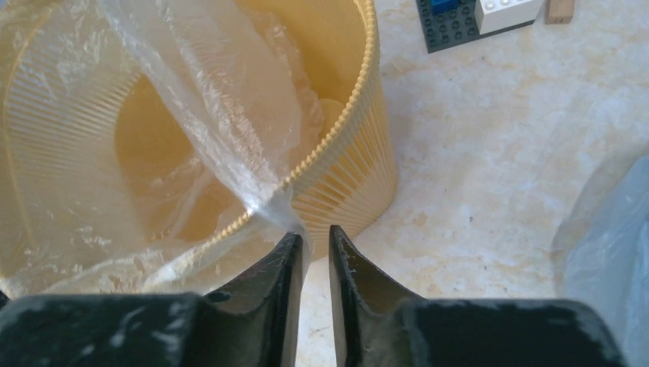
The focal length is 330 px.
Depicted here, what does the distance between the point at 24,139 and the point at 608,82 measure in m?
0.558

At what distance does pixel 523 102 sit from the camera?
393mm

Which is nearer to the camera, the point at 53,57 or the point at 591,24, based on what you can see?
the point at 53,57

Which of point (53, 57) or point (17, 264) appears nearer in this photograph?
point (17, 264)

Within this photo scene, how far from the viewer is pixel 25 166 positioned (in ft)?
0.755

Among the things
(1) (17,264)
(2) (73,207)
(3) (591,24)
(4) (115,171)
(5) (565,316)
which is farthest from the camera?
(3) (591,24)

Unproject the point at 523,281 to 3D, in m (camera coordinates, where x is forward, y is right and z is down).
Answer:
(0.356, 0.216, 0.104)

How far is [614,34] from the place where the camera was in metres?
0.377

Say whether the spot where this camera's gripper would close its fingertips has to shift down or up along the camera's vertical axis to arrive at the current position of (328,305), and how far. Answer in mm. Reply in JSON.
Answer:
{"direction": "down", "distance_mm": 130}

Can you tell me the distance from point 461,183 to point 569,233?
122 mm

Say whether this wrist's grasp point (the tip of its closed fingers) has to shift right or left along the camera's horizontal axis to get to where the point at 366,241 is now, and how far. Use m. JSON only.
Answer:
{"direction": "right", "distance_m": 0.056}

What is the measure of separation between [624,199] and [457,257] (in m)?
0.163

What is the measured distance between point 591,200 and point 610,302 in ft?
0.346

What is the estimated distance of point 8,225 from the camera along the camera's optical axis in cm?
20.6

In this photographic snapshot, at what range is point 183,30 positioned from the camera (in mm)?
186

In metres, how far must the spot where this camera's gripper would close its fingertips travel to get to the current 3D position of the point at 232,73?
0.104

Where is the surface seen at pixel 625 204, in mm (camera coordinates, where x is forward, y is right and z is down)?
(300, 276, 17)

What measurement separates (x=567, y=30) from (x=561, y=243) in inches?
10.04

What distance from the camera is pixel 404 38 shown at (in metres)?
0.458

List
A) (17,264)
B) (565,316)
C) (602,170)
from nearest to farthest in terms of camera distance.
(565,316)
(17,264)
(602,170)

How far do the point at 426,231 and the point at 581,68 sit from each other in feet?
0.856

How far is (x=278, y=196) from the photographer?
0.133 metres

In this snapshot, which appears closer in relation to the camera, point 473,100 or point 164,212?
point 164,212

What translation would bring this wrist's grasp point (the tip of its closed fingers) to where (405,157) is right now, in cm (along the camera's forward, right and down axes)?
(27.5, 10.7, -5.6)

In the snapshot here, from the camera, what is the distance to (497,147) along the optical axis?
15.45 inches

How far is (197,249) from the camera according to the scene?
0.136 meters

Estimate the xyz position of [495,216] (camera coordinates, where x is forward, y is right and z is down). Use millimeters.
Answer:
(378, 196, 36)
